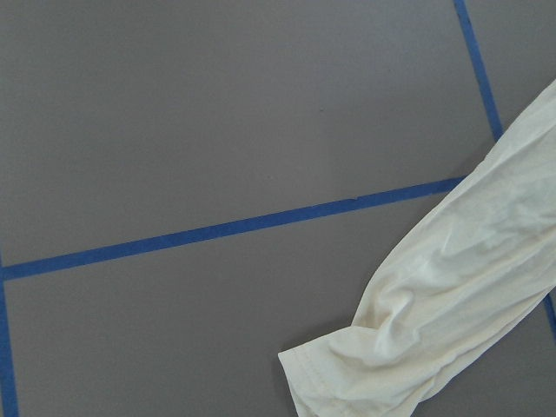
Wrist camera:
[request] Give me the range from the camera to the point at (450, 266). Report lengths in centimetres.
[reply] Approximately 30.8 cm.
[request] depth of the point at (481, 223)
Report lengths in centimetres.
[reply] Approximately 31.6 cm.
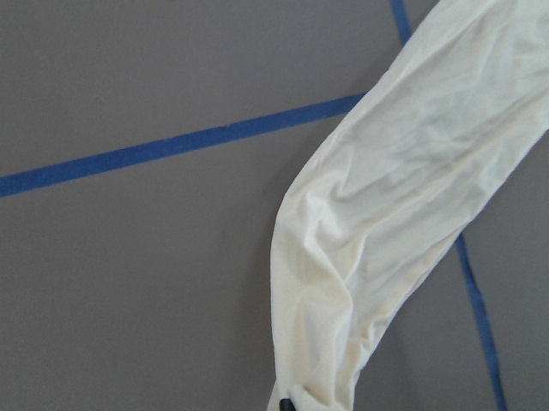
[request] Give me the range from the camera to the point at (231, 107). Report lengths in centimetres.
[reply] Approximately 20.2 cm.
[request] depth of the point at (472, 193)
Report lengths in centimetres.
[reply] Approximately 23.3 cm.
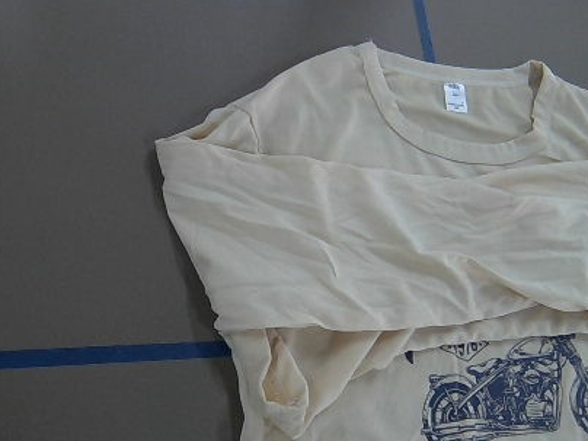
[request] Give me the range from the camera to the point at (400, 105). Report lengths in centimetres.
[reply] Approximately 52.6 cm.
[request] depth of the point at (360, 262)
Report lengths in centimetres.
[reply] Approximately 46.1 cm.
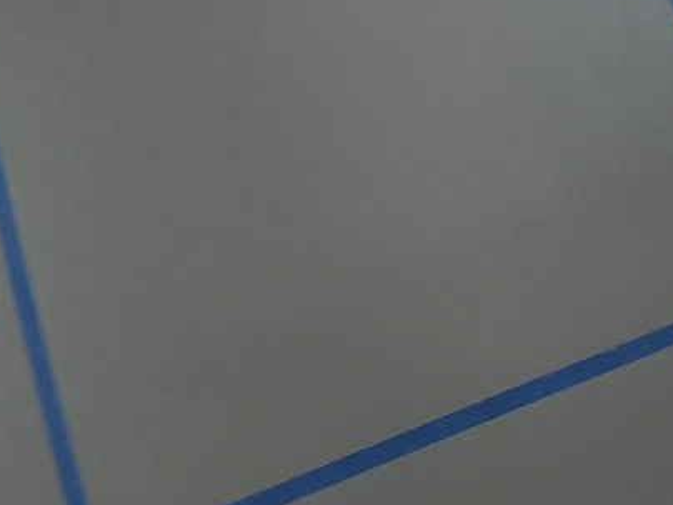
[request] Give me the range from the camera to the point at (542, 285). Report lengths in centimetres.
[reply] Approximately 38.5 cm.
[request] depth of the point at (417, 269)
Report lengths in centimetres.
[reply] Approximately 39.4 cm.
